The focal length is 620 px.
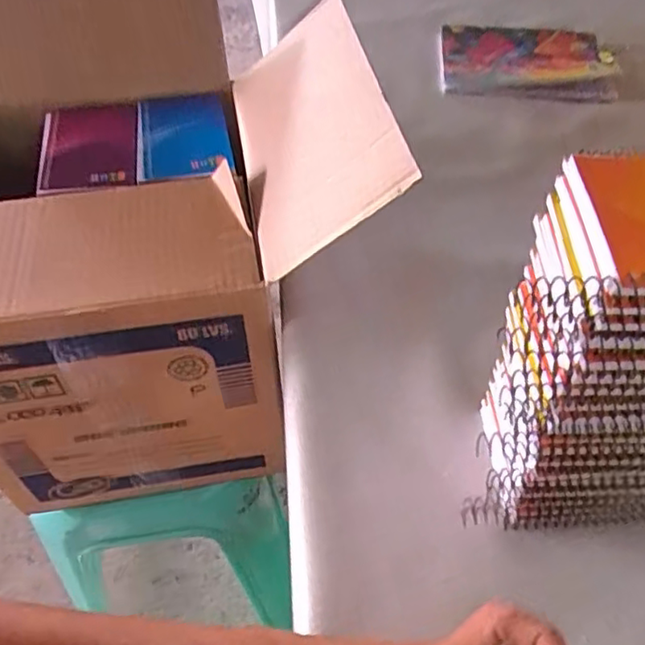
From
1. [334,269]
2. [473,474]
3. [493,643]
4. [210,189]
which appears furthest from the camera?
[210,189]

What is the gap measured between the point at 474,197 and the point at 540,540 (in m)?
0.337

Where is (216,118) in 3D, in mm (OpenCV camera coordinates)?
(-94, -182, 570)

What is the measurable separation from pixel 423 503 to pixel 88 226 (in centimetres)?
32.7

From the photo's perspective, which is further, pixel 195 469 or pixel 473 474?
pixel 195 469

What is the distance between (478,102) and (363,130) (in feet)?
0.847

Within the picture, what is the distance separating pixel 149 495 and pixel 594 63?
66.9 centimetres

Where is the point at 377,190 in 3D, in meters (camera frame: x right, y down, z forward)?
(0.038, -0.090, 0.427)

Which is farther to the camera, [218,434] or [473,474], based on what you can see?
[218,434]

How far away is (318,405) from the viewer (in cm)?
44.2

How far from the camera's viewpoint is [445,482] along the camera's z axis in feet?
1.334

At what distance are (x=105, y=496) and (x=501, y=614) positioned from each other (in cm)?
47.8

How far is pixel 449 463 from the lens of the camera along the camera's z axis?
41.5 cm

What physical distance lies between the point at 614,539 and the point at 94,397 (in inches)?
15.71

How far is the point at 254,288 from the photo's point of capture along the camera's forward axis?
46.8cm

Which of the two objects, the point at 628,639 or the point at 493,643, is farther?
the point at 628,639

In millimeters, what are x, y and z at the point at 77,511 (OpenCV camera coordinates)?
(-254, 197, 651)

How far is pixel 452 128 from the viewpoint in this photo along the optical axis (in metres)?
0.633

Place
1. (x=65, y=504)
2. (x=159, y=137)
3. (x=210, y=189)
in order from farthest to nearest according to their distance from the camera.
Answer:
(x=65, y=504), (x=159, y=137), (x=210, y=189)

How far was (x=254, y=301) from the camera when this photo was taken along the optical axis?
471 mm

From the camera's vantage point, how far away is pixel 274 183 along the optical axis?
52.1 centimetres

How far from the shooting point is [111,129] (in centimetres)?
58.2

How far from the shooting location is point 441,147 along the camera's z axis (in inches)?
24.17
